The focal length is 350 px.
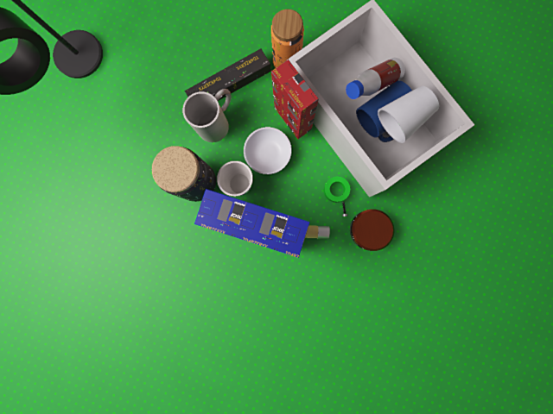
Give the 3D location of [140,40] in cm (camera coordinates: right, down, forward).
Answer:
(-30.7, -37.5, 78.3)

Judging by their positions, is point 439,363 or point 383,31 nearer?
point 383,31

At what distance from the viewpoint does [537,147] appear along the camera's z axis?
73.8cm

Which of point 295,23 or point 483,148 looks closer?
point 295,23

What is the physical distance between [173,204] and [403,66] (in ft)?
1.781

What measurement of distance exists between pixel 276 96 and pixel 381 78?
0.194 metres

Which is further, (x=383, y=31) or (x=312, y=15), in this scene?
(x=312, y=15)

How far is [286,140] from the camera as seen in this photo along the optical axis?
726 mm

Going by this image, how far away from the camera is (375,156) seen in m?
0.743

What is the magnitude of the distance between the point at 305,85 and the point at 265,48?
250 mm

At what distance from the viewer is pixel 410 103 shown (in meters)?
0.604

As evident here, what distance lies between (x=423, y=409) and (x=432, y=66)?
0.720 meters

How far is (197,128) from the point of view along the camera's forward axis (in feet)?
2.161

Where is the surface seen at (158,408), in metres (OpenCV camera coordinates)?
(-0.243, 0.416, 0.717)

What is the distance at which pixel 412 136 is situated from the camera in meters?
0.744

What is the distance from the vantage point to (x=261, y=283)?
2.399 ft

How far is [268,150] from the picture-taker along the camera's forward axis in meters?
0.750
